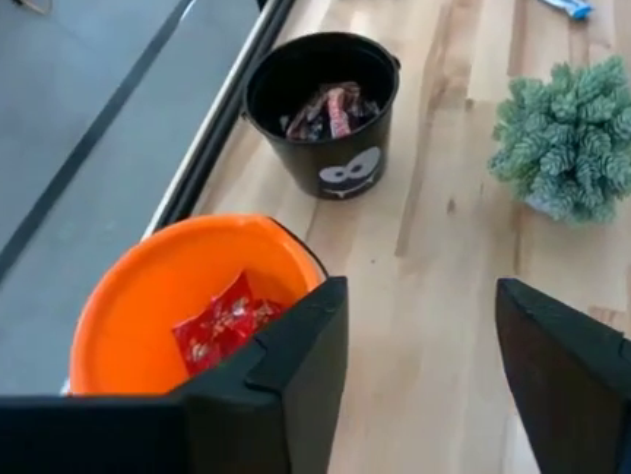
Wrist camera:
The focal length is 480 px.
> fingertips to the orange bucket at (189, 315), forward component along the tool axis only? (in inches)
about 9.5 inches
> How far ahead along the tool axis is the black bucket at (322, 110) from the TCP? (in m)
about 0.399 metres
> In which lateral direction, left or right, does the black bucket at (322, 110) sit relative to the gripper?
left
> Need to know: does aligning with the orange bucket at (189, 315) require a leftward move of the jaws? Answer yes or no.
yes
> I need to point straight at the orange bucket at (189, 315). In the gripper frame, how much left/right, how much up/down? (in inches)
left by 6.7 inches, then down by 6.1 inches
